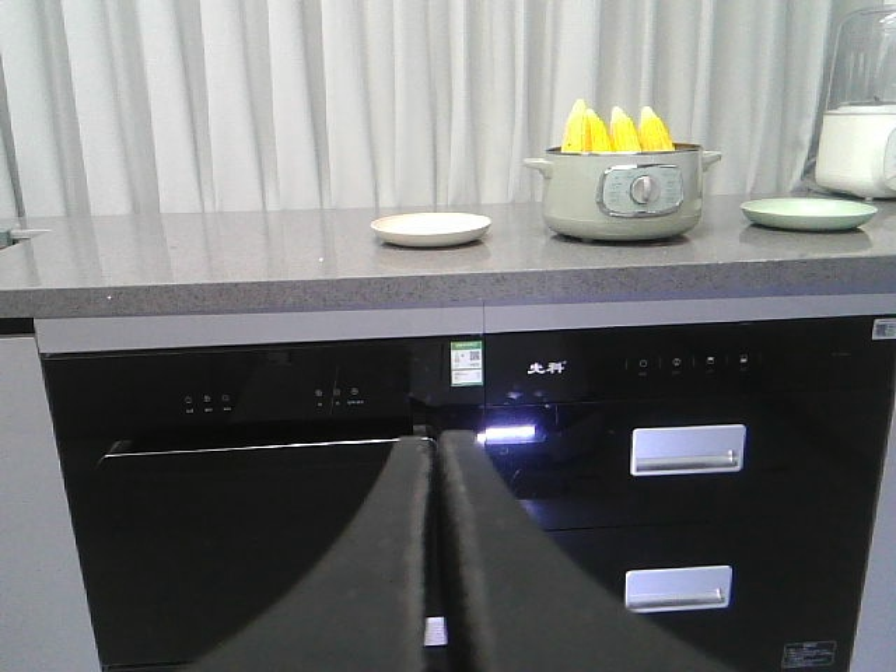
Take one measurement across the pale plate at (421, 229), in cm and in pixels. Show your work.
Real size ≈ 17.2 cm
Edges: (376, 231), (487, 227)
Apparent size = √((487 − 376)² + (231 − 227)²) = 111 px
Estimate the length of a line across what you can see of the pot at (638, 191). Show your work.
Real size ≈ 22.9 cm
Edges: (543, 195), (701, 190)
Apparent size = √((701 − 543)² + (195 − 190)²) = 158 px
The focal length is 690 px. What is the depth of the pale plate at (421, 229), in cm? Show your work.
Depth = focal length × real size / apparent size = 690 × 17.2 / 111 = 106.9 cm
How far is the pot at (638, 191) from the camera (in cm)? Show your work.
Depth = focal length × real size / apparent size = 690 × 22.9 / 158 = 100.0 cm
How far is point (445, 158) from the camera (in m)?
1.498
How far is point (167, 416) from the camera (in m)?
0.950
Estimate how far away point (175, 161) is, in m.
1.477
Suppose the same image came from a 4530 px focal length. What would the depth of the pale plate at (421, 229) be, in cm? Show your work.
Depth = focal length × real size / apparent size = 4530 × 17.2 / 111 = 701.9 cm
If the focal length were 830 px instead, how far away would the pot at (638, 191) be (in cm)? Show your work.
Depth = focal length × real size / apparent size = 830 × 22.9 / 158 = 120.3 cm
